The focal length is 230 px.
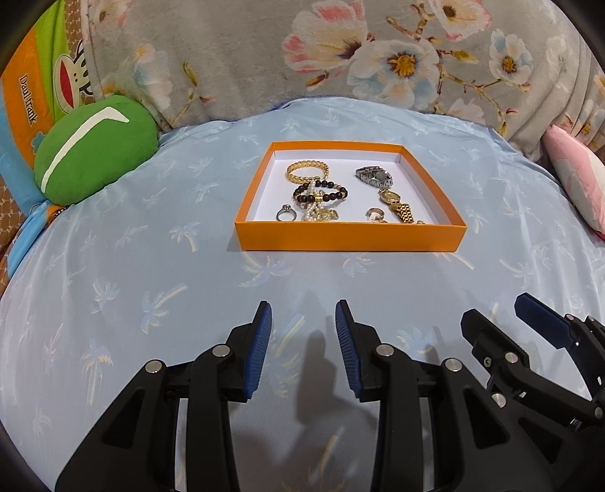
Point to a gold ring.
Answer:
(376,214)

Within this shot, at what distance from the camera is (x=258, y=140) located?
1.282 ft

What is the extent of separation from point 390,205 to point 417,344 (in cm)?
15.7

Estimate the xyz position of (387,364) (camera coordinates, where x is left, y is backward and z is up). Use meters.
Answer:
(-0.029, -0.068, -0.041)

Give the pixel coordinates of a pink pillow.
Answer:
(578, 182)

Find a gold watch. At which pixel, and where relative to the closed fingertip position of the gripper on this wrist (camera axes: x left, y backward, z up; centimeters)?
(396,202), offset (-10.6, -11.3, 8.3)

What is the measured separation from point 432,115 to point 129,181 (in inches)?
26.82

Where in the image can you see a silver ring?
(284, 212)

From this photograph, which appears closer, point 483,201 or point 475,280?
point 475,280

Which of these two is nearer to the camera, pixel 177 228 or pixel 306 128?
pixel 177 228

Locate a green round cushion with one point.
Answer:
(95, 151)

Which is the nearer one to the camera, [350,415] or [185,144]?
[350,415]

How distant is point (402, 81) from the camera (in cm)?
39.1

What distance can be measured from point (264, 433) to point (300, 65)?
568 millimetres

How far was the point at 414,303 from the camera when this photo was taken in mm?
155

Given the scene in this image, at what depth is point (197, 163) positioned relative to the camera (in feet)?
1.144

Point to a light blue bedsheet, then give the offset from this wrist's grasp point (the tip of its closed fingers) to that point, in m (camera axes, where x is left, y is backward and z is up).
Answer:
(151, 265), offset (0.147, -0.061, 0.016)

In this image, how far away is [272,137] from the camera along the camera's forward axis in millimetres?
396

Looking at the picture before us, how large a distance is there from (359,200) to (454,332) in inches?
6.88

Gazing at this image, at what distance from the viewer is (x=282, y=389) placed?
11.6 cm

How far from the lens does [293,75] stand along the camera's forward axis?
1.342 ft

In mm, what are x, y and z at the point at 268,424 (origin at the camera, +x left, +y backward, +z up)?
(19, -100, -99)

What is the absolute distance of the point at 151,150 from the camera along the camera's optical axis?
432 millimetres
